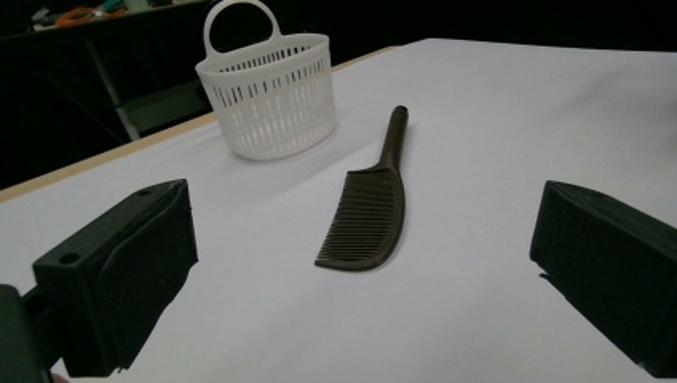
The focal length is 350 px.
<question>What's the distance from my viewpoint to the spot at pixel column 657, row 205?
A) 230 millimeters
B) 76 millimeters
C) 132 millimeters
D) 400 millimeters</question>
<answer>A</answer>
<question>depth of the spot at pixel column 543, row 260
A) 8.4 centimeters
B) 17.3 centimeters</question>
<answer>A</answer>
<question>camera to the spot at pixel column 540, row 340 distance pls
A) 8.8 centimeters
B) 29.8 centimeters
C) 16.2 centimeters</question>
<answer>C</answer>
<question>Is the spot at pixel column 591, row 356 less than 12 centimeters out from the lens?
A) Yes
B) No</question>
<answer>B</answer>
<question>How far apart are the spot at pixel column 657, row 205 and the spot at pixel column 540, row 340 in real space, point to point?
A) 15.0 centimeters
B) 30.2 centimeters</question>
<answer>A</answer>
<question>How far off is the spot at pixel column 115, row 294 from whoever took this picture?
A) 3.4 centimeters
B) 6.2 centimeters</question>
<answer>B</answer>
